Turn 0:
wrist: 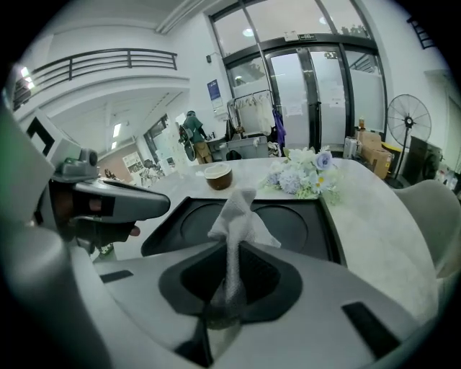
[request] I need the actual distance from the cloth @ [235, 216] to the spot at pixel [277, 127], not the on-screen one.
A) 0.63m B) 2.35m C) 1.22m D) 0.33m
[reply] B
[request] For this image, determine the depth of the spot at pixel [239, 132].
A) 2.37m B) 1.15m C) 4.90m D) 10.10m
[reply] A
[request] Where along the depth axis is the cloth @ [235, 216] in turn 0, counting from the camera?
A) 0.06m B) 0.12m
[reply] B
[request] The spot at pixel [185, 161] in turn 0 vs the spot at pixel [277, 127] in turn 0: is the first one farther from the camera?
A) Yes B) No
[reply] A
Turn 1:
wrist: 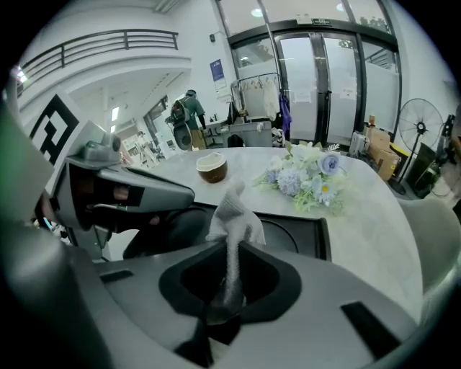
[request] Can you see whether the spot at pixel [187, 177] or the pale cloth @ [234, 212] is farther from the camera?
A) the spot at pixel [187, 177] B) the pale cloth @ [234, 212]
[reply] A
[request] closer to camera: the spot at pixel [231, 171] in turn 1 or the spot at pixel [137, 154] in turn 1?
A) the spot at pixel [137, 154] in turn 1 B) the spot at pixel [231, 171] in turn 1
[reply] B
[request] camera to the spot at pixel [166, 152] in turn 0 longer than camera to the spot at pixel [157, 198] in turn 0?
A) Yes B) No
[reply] A
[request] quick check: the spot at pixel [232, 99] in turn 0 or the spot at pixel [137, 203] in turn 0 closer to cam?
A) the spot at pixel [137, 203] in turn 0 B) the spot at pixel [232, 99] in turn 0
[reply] A
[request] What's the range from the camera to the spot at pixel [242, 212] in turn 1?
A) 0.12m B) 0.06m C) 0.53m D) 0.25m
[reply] A
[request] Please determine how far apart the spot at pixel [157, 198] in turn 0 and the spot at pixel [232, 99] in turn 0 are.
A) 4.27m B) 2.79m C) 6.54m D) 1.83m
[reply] B
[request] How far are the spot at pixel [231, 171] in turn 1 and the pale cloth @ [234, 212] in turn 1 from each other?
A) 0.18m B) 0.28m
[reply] B
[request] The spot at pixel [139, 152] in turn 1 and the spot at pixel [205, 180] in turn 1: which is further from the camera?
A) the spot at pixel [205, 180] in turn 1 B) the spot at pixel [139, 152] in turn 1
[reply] B
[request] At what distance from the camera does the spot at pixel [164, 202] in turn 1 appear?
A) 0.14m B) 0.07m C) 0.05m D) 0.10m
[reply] D
